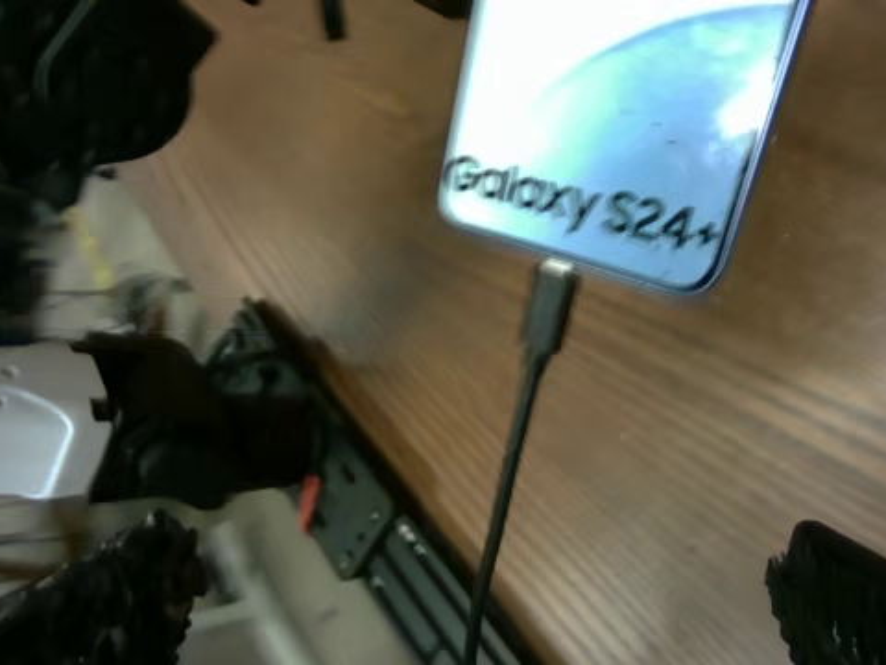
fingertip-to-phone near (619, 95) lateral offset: Right by 25 millimeters
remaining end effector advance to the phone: 62 millimeters
